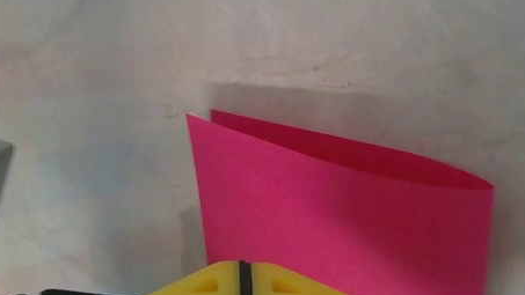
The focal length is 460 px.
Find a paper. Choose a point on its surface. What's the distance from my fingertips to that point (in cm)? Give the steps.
Where the fingertips would meet: at (247, 288), depth ≈ 9.3 cm
Paper: at (383, 225), depth ≈ 11.7 cm
Forward = object depth - fingertip depth = 11.7 - 9.3 = 2.4 cm
Right of the fingertips ≈ 3.5 cm
Down from the fingertips ≈ -0.7 cm
Total distance = √(forward² + right² + down²) = √(2.4² + 3.5² + (-0.7)²) = 4.3 cm
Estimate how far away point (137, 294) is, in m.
0.208
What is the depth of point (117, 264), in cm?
21.7
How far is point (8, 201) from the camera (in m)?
0.315
